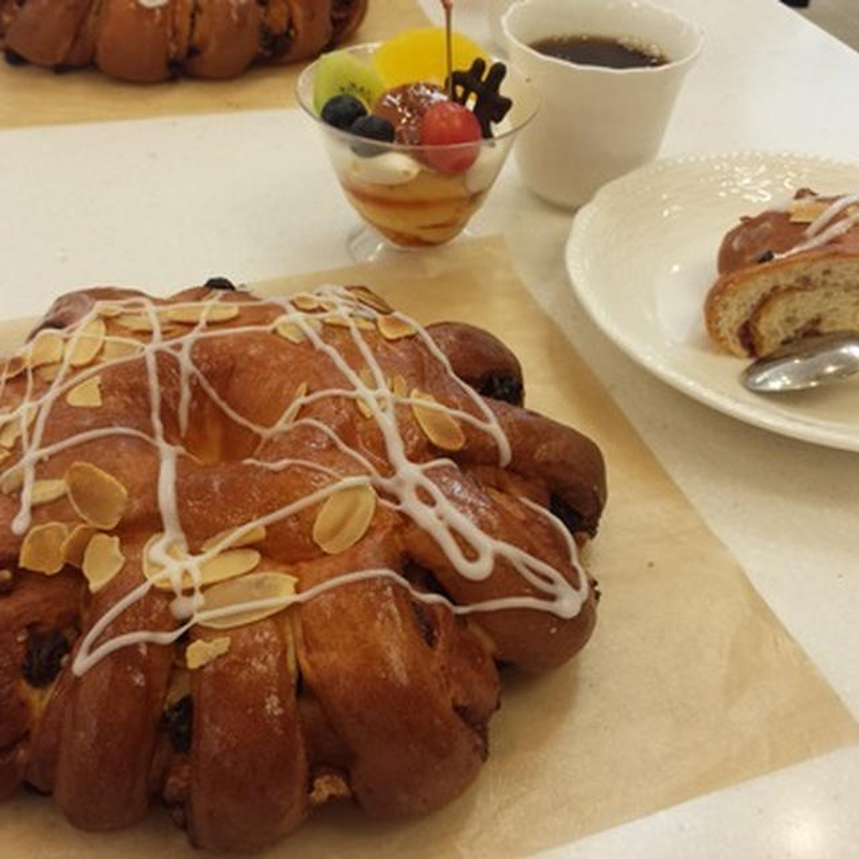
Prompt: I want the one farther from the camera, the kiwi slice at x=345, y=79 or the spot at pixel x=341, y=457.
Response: the kiwi slice at x=345, y=79

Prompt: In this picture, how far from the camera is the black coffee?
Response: ~61.8 centimetres

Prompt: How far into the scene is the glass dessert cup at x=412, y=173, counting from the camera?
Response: ~55.0 centimetres

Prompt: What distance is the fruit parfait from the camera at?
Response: ~55.1 centimetres

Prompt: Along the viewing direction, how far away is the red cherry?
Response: ~54.4 centimetres

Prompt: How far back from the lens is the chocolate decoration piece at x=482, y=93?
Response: ~56.6 centimetres

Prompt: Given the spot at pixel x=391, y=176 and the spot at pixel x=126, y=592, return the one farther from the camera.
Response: the spot at pixel x=391, y=176

